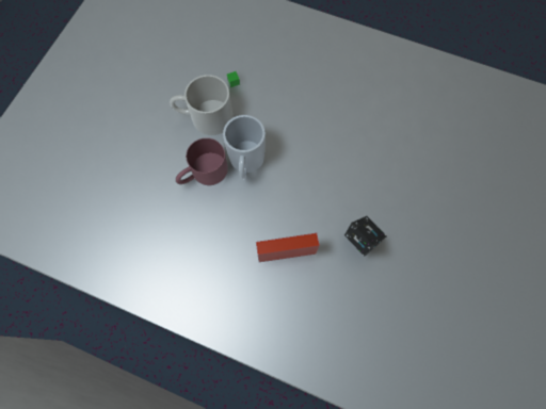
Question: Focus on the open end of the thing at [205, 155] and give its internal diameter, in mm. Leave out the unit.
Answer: 71

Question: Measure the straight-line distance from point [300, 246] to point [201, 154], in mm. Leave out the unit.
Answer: 290

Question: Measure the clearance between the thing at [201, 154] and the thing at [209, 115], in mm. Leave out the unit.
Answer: 40

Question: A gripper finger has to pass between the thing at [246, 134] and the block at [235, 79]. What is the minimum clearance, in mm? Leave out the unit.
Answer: 134

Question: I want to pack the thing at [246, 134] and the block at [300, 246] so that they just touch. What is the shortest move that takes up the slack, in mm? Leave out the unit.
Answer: 131

